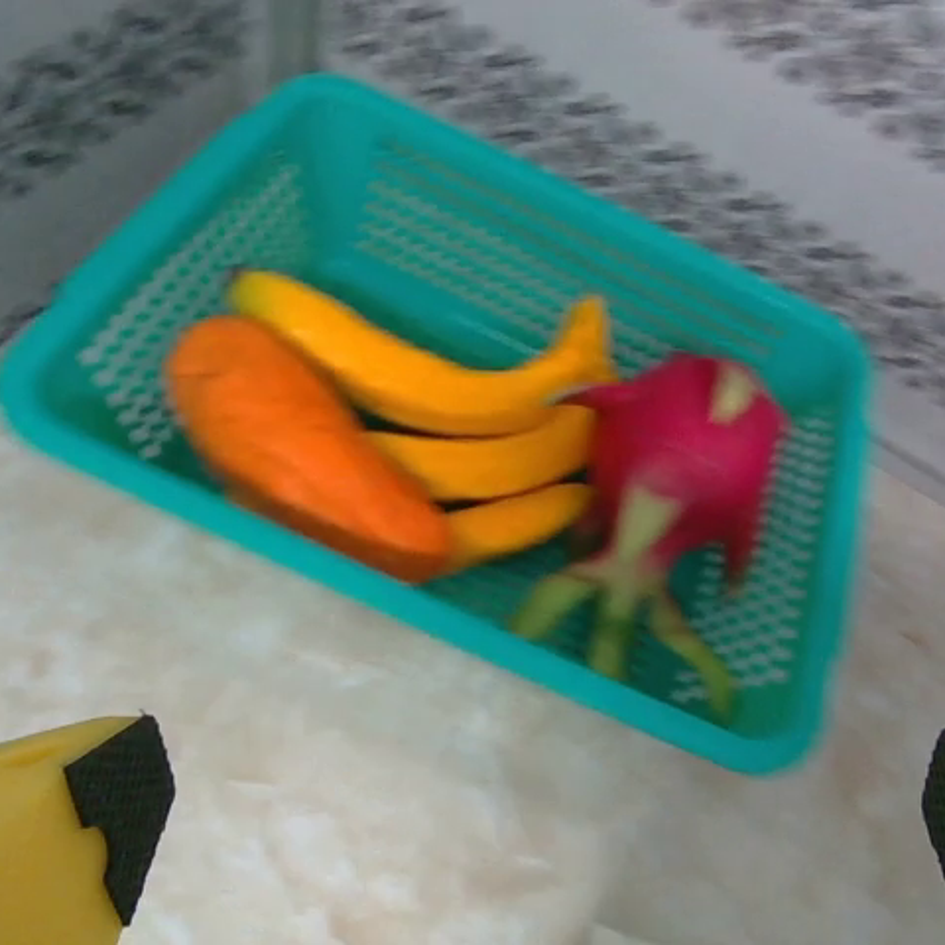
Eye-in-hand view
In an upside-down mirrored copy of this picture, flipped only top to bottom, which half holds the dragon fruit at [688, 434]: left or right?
Right
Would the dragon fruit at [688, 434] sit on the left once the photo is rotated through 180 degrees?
Yes
